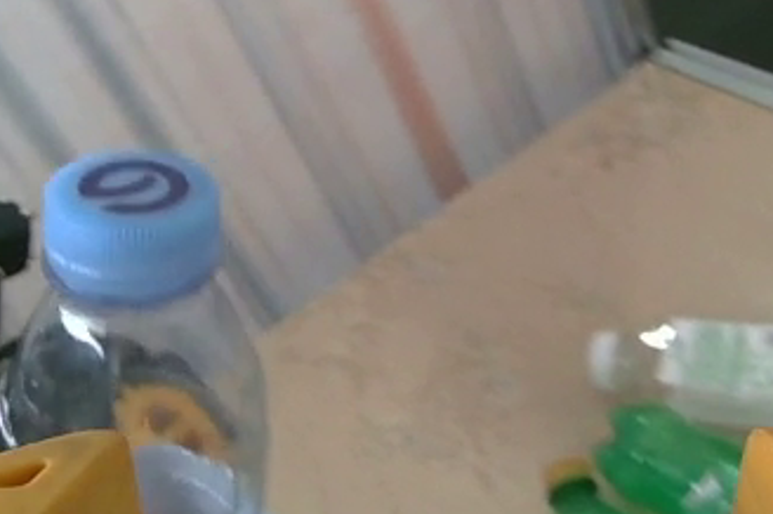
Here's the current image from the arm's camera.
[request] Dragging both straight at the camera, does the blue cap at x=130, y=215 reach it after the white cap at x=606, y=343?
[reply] no
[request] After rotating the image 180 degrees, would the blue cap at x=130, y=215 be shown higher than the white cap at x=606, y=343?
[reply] no
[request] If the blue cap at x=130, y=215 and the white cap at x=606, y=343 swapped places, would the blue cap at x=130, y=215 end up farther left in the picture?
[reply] no
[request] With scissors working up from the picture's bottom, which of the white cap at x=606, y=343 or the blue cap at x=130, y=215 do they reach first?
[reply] the white cap
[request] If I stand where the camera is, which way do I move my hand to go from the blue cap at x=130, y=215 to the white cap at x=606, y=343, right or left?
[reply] right
